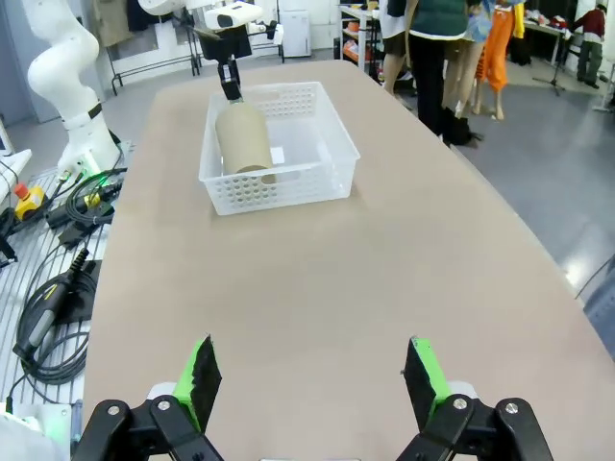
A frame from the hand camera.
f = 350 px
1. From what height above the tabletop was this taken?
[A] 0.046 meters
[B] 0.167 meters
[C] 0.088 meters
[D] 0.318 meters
[D]
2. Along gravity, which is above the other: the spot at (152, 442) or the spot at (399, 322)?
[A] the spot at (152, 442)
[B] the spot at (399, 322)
[A]
